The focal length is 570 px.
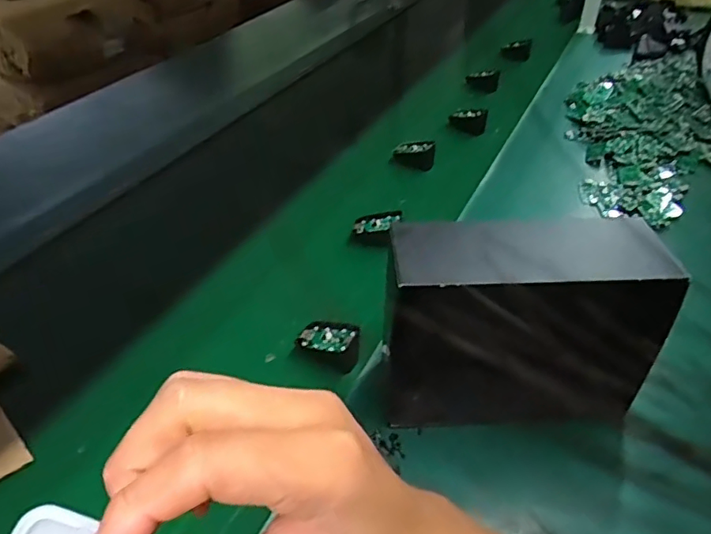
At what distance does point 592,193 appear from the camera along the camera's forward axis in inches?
33.77

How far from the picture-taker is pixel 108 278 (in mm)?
1096

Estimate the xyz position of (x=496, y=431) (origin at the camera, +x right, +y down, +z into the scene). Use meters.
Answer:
(0.137, 0.160, 0.550)

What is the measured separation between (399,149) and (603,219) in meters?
0.34

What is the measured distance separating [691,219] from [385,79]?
1174 millimetres

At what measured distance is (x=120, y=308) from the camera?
1105mm

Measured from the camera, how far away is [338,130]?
188.0 centimetres

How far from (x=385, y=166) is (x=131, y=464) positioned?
808 millimetres

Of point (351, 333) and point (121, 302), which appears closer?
point (351, 333)

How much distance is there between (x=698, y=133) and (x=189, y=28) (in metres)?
1.79

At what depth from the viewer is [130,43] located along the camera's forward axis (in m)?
1.90

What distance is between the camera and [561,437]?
51.8 centimetres

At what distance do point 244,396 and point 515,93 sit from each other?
1.21 m

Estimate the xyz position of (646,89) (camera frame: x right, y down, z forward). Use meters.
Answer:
(0.580, -0.354, 1.132)

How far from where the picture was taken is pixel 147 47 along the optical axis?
1996 millimetres

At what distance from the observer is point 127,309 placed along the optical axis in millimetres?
1106

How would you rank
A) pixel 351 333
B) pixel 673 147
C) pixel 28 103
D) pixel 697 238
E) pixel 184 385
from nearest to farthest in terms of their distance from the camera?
pixel 184 385
pixel 351 333
pixel 697 238
pixel 673 147
pixel 28 103

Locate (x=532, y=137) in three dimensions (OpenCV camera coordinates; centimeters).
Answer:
(33.6, -24.4, 107.4)

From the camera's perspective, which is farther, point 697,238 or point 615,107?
point 615,107

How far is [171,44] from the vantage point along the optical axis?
208.0cm

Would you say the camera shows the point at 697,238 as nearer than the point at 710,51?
Yes

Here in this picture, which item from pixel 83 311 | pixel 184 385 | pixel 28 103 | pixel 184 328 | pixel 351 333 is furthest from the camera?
pixel 28 103

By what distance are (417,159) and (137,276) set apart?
581 millimetres
